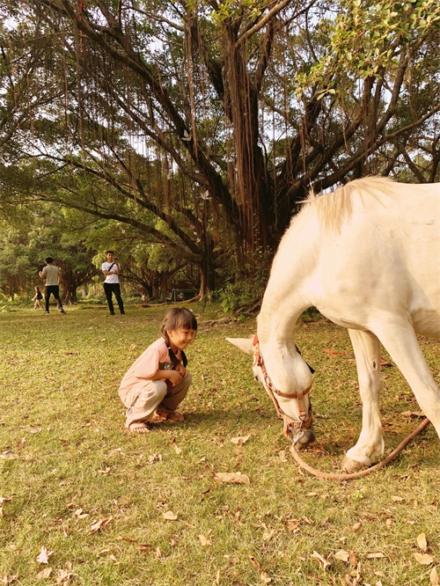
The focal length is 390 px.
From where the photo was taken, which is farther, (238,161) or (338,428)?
(238,161)

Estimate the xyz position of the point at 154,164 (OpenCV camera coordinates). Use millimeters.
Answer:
(-1616, -3156, 9500)

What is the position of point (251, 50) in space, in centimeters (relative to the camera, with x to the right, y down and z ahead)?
(61, -474, 753)

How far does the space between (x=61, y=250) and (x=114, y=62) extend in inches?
788

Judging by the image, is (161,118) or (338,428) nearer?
(338,428)

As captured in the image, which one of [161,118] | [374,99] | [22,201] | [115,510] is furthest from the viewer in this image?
[22,201]

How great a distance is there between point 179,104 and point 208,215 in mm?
2535

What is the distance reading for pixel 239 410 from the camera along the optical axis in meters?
3.50

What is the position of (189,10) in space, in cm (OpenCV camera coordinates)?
(-45, -422, 577)

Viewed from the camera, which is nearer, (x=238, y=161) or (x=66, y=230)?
(x=238, y=161)

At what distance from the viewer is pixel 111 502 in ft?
6.94

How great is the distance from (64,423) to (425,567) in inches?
107

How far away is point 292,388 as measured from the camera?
7.95 ft

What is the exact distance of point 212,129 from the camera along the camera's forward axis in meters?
8.73

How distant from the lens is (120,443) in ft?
9.32

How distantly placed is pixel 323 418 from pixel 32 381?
10.9ft

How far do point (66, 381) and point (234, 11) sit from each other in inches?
203

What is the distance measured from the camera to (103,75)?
21.8 ft

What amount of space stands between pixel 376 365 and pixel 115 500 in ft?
5.87

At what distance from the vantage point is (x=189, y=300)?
1650cm

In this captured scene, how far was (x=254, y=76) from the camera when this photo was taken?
6.86 metres

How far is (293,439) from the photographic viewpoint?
98.8 inches

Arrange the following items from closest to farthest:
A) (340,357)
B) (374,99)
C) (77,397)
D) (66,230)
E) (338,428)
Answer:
(338,428) → (77,397) → (340,357) → (374,99) → (66,230)
